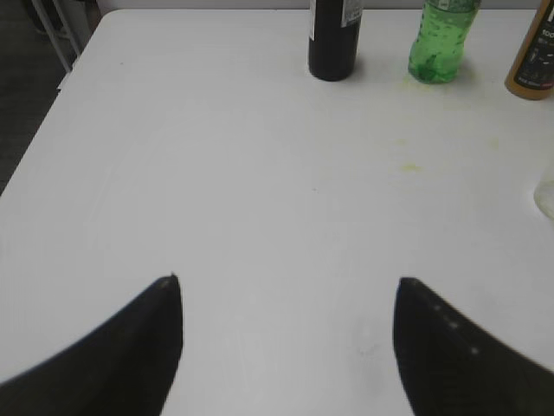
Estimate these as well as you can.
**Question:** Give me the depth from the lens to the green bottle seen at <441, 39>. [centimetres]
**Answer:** Its depth is about 51.9 centimetres.

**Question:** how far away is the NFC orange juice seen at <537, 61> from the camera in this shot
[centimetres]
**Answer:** Depth: 50.4 centimetres.

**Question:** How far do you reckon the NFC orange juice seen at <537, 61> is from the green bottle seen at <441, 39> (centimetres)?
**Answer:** 11.2 centimetres or so.

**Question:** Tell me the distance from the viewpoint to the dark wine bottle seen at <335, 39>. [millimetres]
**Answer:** 531 millimetres.

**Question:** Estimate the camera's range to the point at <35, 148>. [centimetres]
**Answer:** About 50.3 centimetres from the camera.

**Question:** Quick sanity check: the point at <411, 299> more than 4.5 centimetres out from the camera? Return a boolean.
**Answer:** true

